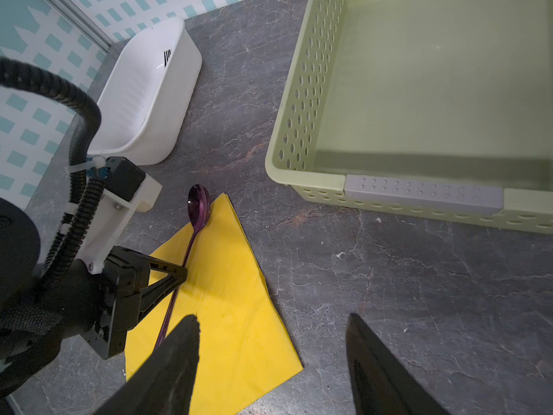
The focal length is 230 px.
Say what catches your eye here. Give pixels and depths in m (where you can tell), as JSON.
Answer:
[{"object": "yellow paper napkin", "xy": [228, 298], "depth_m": 0.254}, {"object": "dark-purple spoon", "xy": [198, 206], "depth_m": 0.289}, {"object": "white tub", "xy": [146, 100]}, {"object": "pale green perforated basket", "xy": [311, 186], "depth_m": 0.164}]

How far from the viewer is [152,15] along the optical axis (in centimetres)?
56.3

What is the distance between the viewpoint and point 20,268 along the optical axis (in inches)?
4.29

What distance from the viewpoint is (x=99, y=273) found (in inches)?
7.49

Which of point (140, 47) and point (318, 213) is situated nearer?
point (318, 213)

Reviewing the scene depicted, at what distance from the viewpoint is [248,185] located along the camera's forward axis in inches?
11.49

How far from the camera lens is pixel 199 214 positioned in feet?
0.945

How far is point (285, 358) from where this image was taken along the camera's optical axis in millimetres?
215

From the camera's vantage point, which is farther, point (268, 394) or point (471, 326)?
point (268, 394)

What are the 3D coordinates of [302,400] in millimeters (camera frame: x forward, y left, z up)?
(201, -22, -151)

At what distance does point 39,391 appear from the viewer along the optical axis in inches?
12.91

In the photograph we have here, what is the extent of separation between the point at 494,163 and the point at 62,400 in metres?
0.547

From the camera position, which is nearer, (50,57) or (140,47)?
(140,47)

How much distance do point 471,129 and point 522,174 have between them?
0.166 ft

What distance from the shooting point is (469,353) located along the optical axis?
17.1 centimetres

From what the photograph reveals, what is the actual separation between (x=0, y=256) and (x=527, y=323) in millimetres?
308

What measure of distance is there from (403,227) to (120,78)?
1.740ft

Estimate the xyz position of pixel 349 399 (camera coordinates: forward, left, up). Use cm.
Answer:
(18.9, -5.7, -14.1)
